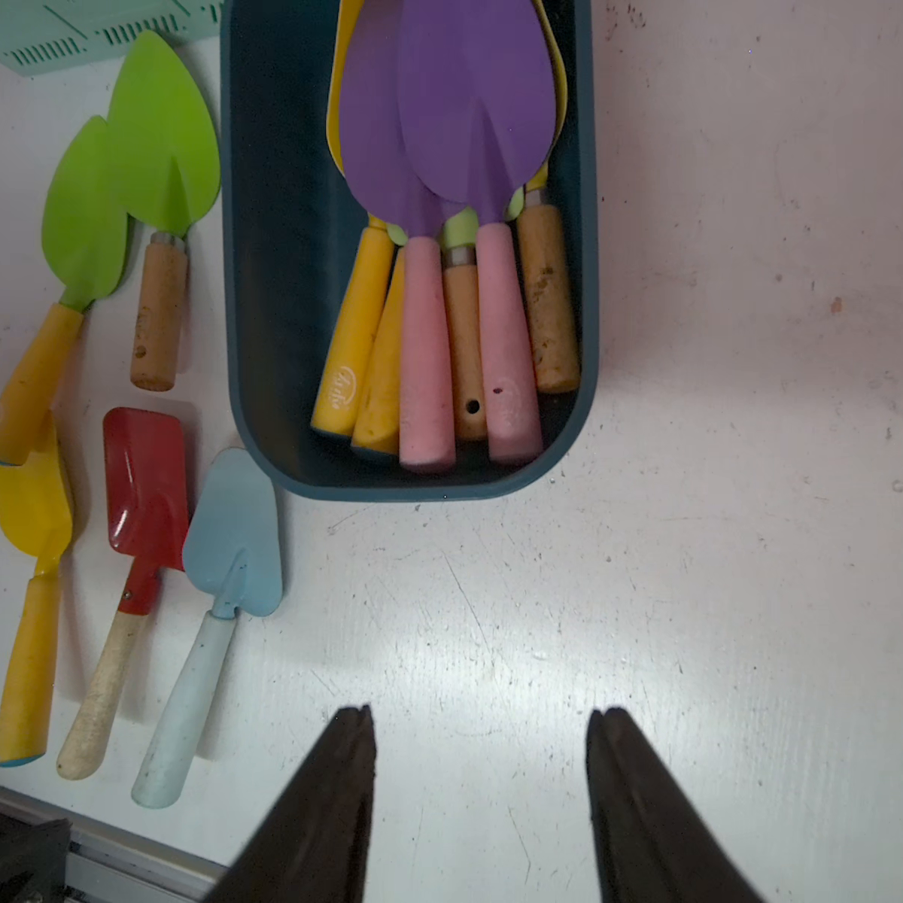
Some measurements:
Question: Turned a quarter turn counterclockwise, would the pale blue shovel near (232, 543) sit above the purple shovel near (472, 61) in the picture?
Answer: no

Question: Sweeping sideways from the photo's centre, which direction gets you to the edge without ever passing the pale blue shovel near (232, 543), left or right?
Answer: right

